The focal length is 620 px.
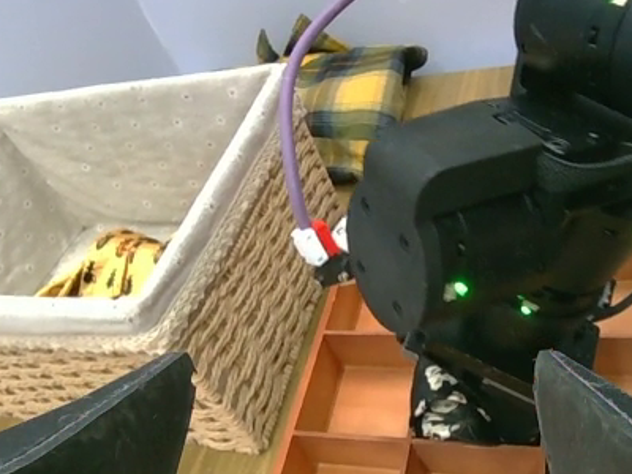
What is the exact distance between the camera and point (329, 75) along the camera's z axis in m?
0.73

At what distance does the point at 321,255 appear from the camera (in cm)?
32.5

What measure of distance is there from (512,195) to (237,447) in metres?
0.34

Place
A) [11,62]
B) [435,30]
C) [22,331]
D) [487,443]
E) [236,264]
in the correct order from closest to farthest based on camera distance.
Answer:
[487,443], [22,331], [236,264], [11,62], [435,30]

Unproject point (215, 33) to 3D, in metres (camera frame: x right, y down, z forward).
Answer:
(-0.134, -0.274, 0.882)

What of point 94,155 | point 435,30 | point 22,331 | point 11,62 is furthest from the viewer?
point 435,30

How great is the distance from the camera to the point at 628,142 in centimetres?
20.8

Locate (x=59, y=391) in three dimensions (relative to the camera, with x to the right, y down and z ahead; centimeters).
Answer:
(-20.0, 12.1, 49.8)

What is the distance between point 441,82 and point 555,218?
56.3 centimetres

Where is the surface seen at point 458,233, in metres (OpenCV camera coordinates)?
(0.048, -0.001, 0.205)

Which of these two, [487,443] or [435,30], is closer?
[487,443]

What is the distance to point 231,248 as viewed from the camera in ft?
1.43

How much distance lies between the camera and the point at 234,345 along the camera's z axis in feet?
1.45

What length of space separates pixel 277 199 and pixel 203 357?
0.483 ft

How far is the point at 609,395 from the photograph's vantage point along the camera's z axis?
102 mm

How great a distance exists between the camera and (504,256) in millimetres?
214

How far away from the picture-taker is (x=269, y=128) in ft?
1.58

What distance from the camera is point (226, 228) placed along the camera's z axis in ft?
1.40

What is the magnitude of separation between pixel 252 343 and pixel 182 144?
0.23m

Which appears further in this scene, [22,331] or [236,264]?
[236,264]

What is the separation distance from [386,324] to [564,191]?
0.269ft

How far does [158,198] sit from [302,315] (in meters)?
0.23

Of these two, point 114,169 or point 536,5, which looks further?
point 114,169
